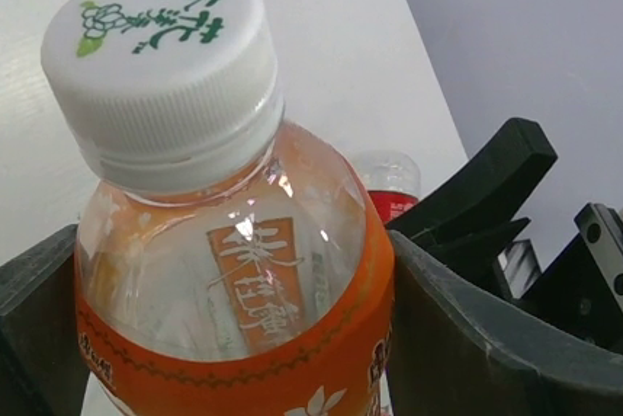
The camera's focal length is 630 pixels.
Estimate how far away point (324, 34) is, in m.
0.567
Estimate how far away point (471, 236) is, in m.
0.222
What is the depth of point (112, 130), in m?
0.088
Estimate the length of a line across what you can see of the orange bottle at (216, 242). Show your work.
True span ≈ 5.8 cm
Edge pixels: (75, 261), (379, 222)
Span in pixels = sqrt((379 - 75)^2 + (261 - 222)^2) = 306 px
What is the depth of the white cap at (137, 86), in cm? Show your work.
True span ≈ 3.1 cm
Edge pixels: (62, 112), (270, 43)
Span in pixels = sqrt((270 - 62)^2 + (112 - 43)^2) = 219 px
Distance = focal length * true span / span in pixels = 630 * 3.1 / 219 = 8.9 cm
